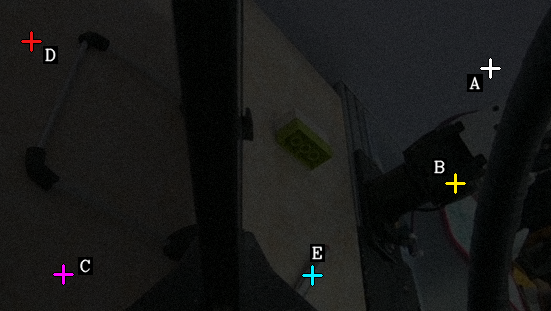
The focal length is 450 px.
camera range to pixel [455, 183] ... 56.1 cm
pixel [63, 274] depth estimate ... 22.0 cm
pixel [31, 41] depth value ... 29.4 cm
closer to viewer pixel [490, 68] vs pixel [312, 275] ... pixel [312, 275]
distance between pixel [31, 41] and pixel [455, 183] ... 47.5 cm
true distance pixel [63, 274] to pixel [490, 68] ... 84.0 cm
